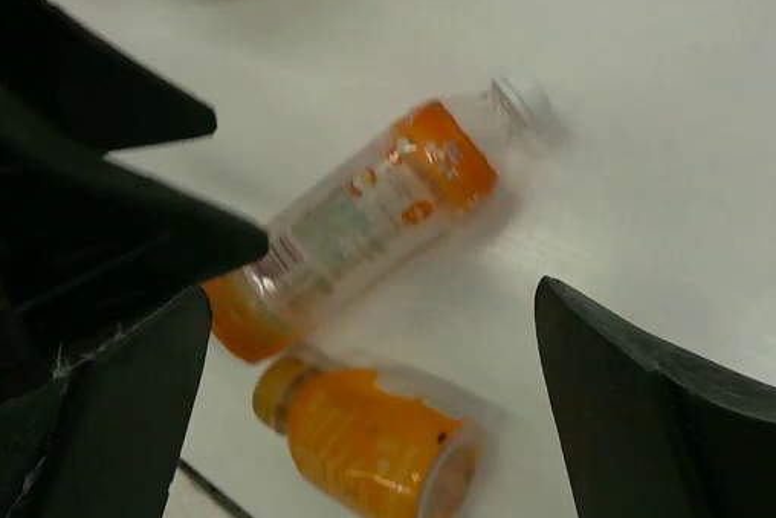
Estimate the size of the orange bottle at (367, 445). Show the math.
Actual size: about 12.2 cm
Opposite edges: (256, 385), (463, 498)
Size in pixels = sqrt((463 - 256)^2 + (498 - 385)^2) = 236 px
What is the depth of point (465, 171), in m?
0.297
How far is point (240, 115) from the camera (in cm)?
43.0
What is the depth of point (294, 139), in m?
0.406
